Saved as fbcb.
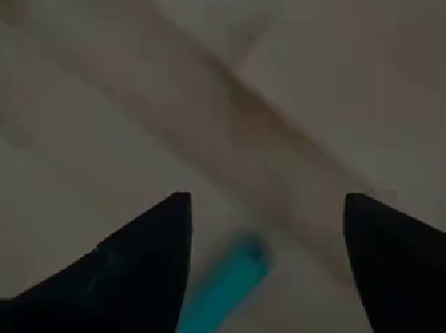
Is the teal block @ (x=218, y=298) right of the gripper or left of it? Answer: left
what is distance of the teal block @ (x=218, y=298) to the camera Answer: 0.221 m
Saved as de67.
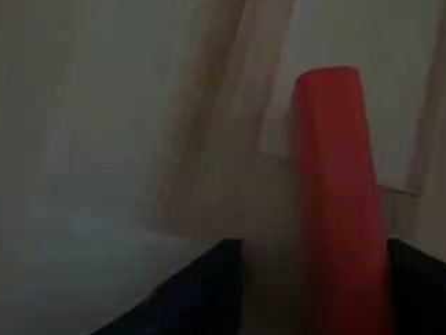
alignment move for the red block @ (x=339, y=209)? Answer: 0.003 m right, 0.019 m up
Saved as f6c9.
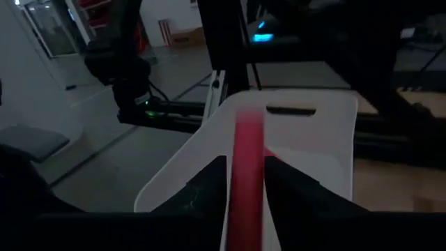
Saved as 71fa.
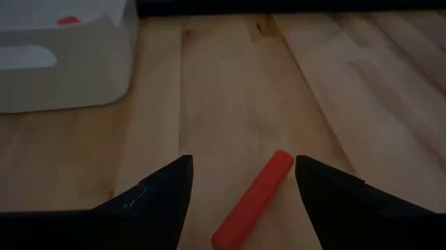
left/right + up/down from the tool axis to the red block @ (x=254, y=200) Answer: 0.008 m right, 0.037 m down
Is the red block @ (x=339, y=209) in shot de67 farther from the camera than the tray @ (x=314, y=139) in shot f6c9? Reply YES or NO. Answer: NO
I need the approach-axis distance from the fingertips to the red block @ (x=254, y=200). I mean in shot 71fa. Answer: 0.020 m
